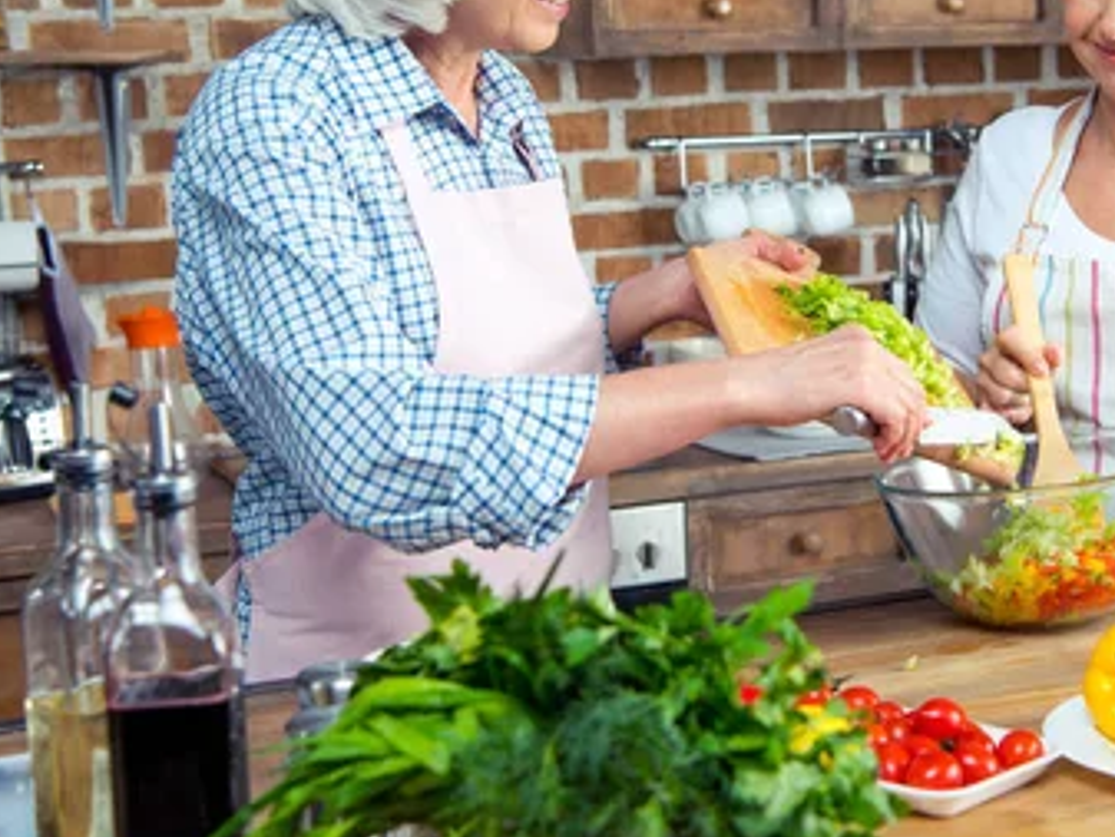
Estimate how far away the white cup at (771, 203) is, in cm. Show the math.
Opposite edges: (772, 177), (772, 234)
Actual size: about 10.4 cm
Size in pixels = 234 - 177 = 57 px
Focal length: about 2110 px
Distance = focal length * actual size / size in pixels = 2110 * 10.4 / 57 = 385.0 cm
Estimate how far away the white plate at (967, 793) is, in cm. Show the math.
Opposite edges: (884, 785), (1058, 754)
Actual size: about 13.3 cm
Size in pixels = sqrt((1058 - 884)^2 + (785 - 754)^2) = 177 px
Distance = focal length * actual size / size in pixels = 2110 * 13.3 / 177 = 158.5 cm
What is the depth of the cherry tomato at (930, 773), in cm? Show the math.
Opposite edges: (902, 780), (965, 780)
Actual size: about 4.8 cm
Size in pixels = 965 - 902 = 63 px
Distance = focal length * actual size / size in pixels = 2110 * 4.8 / 63 = 160.8 cm
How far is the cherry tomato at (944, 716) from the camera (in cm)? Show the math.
Opposite edges: (910, 719), (970, 719)
Actual size: about 4.7 cm
Size in pixels = 970 - 910 = 60 px
Distance = focal length * actual size / size in pixels = 2110 * 4.7 / 60 = 165.3 cm
